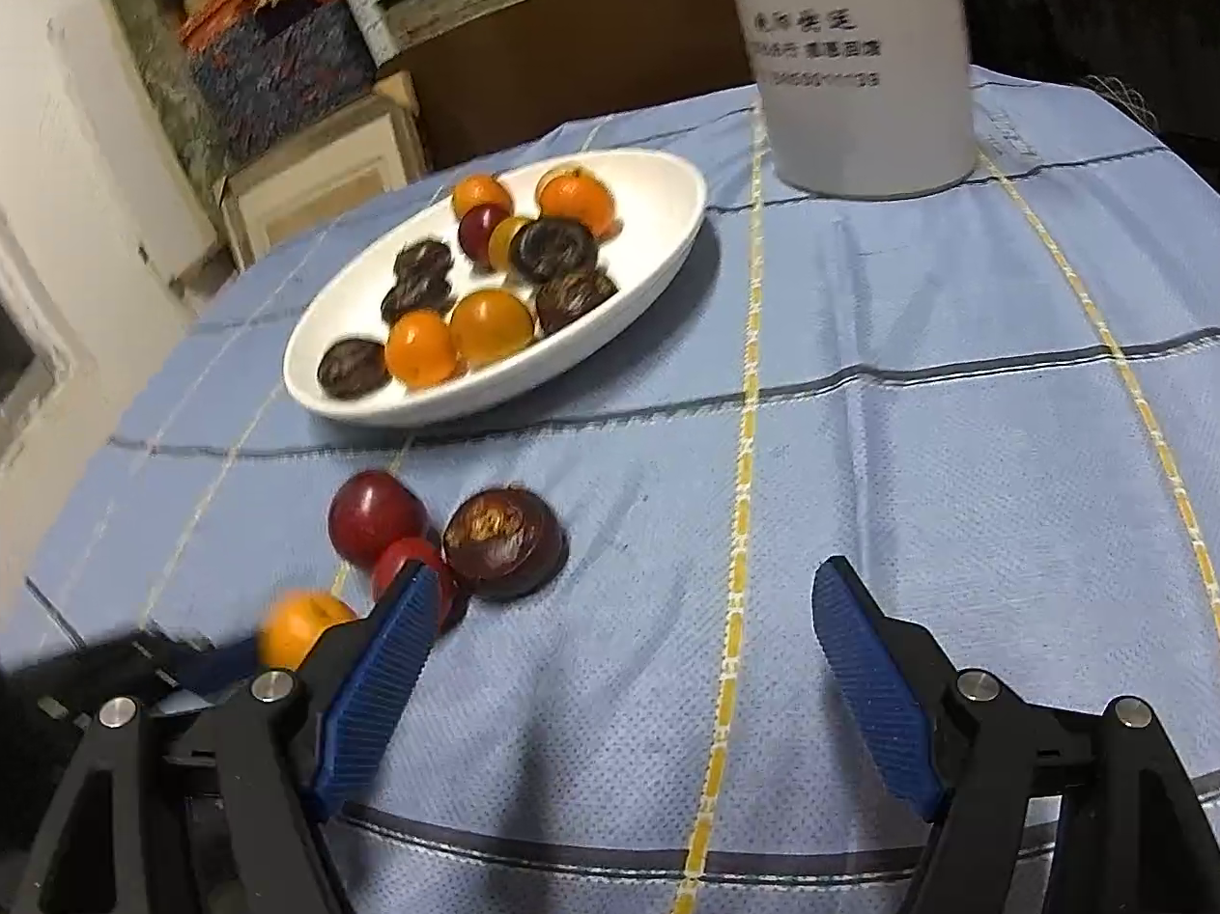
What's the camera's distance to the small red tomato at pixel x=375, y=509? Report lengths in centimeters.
19.2 cm
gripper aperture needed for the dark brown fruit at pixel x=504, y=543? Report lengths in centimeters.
3.9 cm
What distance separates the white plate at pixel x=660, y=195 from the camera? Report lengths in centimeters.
33.4 cm
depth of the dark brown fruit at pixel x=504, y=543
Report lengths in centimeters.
18.2 cm
